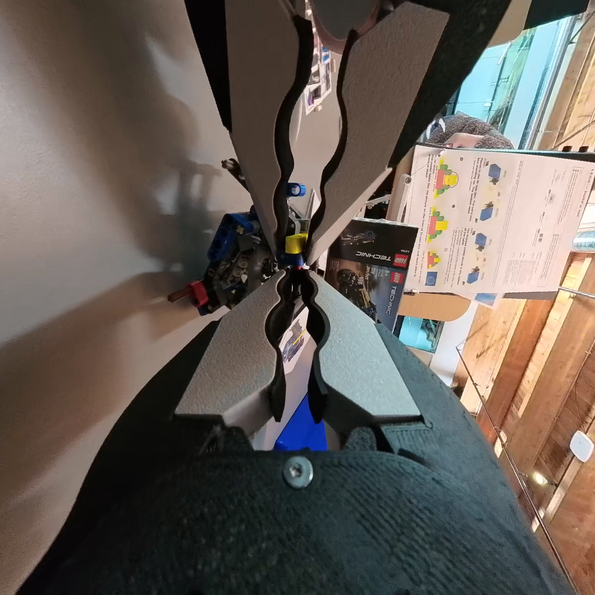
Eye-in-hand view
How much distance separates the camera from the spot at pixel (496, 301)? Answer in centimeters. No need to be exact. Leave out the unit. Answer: 57
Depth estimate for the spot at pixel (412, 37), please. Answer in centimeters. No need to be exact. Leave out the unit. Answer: 7
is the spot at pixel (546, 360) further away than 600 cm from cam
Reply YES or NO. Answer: NO.
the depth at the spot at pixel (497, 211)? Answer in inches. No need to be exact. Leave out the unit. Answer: 20
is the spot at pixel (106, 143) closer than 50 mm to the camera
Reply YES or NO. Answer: NO.
